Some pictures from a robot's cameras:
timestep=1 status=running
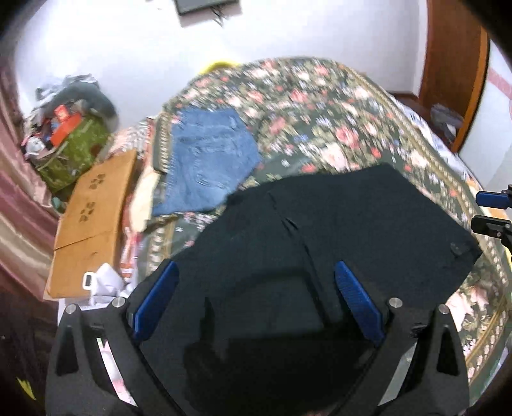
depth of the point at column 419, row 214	0.178m
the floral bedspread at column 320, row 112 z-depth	0.364m
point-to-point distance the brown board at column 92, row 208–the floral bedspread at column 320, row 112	0.666m
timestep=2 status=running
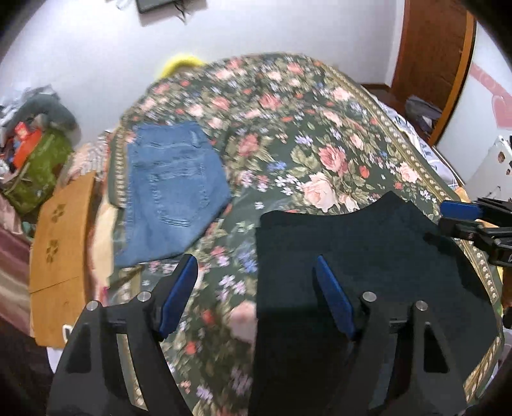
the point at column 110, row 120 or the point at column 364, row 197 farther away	the point at column 110, row 120
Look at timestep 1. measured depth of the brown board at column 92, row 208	0.444m
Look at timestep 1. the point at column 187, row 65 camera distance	1.065m
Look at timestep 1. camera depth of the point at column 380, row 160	0.337m
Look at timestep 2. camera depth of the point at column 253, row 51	1.083m
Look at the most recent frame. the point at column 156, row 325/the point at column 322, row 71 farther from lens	the point at column 322, row 71
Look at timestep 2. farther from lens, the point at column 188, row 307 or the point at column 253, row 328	the point at column 188, row 307
